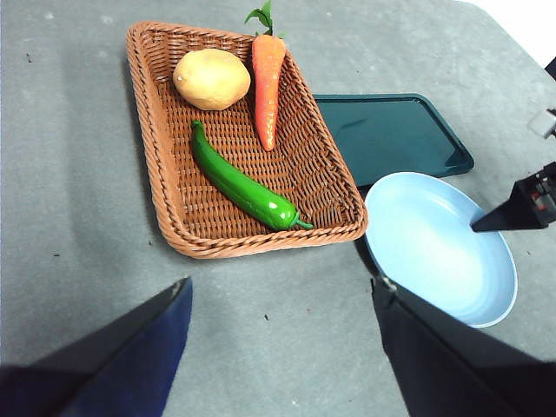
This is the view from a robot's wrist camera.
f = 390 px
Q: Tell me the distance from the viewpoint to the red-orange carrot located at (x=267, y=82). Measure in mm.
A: It's 448 mm away.
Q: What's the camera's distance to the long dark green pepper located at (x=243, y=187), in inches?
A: 14.6 in, roughly.
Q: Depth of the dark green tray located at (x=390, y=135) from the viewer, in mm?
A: It's 561 mm away.
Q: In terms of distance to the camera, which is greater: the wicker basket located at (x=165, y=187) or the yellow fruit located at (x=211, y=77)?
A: Probably the yellow fruit.
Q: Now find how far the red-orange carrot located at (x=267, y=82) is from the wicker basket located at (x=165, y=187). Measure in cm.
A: ~19.0 cm
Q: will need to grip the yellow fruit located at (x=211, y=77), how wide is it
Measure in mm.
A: roughly 83 mm
